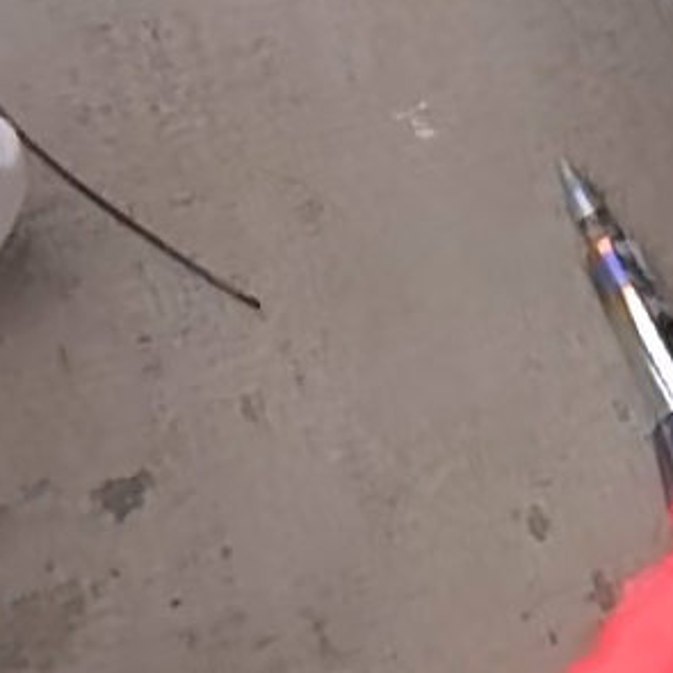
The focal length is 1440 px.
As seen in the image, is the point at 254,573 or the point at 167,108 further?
the point at 167,108

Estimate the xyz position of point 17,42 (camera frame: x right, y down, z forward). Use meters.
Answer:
(-0.181, -0.167, 0.815)

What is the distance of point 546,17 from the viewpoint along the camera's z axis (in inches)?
31.68

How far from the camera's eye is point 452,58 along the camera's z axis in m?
0.801

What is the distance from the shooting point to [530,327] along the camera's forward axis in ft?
2.427

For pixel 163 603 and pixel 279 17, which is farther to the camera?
pixel 279 17

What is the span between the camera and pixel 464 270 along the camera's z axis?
751 millimetres

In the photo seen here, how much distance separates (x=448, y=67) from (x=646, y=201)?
0.136m

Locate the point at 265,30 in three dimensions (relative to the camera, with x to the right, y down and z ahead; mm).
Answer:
(-41, -175, 814)

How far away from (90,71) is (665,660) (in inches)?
17.32

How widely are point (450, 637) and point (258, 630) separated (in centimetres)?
9.0

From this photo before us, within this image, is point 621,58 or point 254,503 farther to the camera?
point 621,58

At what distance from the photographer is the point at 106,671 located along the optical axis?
2.259 feet

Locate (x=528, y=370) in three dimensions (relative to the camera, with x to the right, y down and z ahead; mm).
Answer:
(98, 17, 734)

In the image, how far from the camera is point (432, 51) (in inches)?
31.68

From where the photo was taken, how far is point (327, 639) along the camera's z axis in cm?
69.0

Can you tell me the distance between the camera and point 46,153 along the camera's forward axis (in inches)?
31.13

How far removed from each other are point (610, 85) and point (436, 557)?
0.916 ft

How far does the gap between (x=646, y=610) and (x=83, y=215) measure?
354 millimetres

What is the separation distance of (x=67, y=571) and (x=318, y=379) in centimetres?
15.1

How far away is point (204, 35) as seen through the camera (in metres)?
0.814
